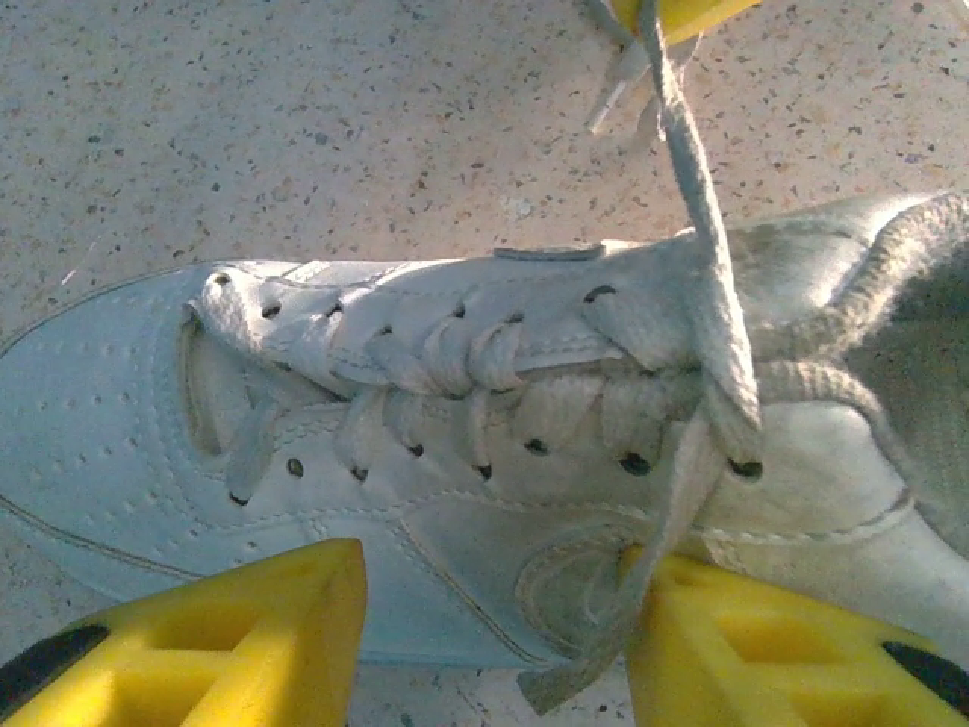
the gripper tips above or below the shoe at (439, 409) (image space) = below
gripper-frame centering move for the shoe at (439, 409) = left 0.8 centimeters and up 2.6 centimeters
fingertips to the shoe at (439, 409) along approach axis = 0.8 centimeters
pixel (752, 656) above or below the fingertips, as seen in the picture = below
